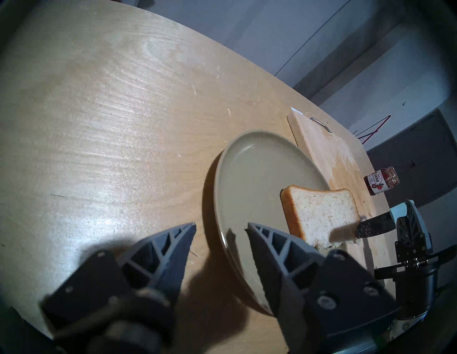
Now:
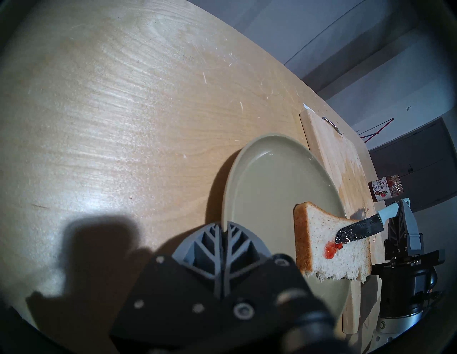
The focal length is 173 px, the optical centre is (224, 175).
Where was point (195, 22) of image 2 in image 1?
[184, 41]
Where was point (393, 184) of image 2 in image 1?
[388, 175]
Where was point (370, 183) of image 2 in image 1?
[365, 177]
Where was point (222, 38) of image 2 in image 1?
[209, 54]
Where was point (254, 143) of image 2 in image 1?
[239, 141]
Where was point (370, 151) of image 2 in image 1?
[369, 150]
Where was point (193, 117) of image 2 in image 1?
[186, 123]
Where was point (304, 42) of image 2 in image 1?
[293, 50]
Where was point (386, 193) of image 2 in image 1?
[383, 185]
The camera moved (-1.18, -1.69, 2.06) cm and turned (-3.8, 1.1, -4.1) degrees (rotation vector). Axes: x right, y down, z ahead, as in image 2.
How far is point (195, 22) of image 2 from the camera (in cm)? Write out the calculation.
In image 1: (184, 41)
Lens distortion: too large to triangulate
Estimated depth ≈ 21.4 cm
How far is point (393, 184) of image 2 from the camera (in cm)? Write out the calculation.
In image 1: (388, 175)
Lens distortion: too large to triangulate
Estimated depth ≈ 36.1 cm
